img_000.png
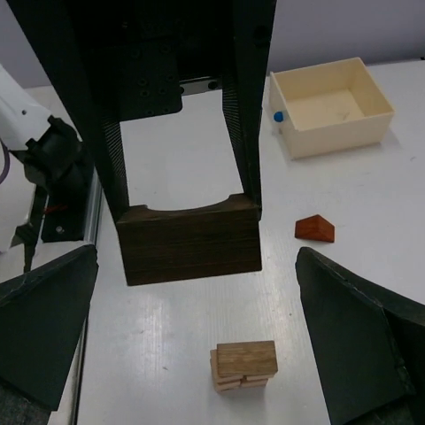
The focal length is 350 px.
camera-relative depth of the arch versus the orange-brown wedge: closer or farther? closer
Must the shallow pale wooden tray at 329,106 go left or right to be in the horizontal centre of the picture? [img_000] left
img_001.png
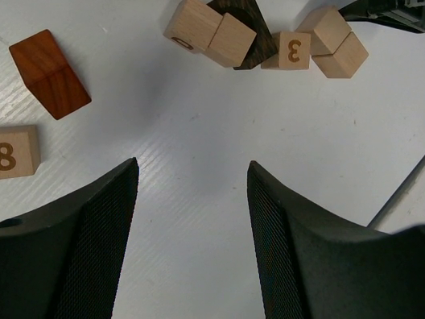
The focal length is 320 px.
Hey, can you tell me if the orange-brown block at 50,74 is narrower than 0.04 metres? yes
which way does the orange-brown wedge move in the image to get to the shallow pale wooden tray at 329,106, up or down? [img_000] up
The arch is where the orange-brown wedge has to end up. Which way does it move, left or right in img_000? left
